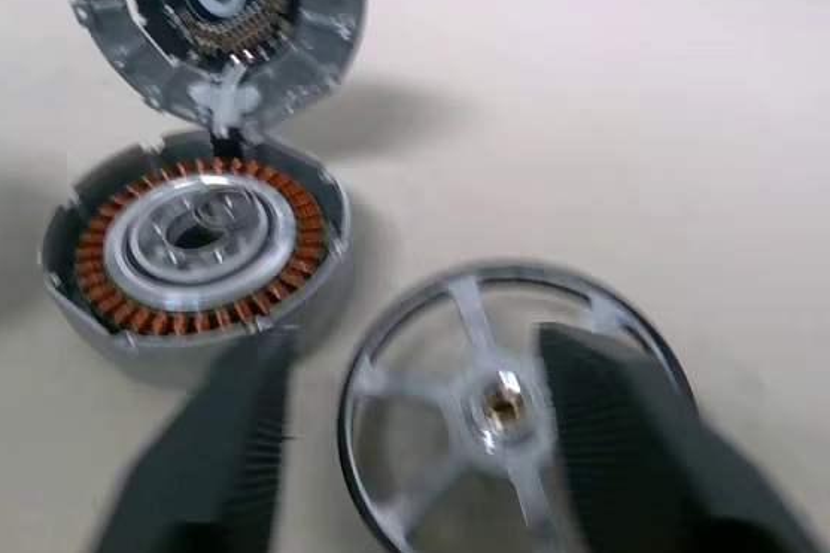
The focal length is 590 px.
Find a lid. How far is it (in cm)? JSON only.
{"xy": [228, 18], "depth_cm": 19.2}
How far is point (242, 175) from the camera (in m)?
0.206
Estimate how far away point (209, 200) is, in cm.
19.6
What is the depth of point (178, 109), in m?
0.209
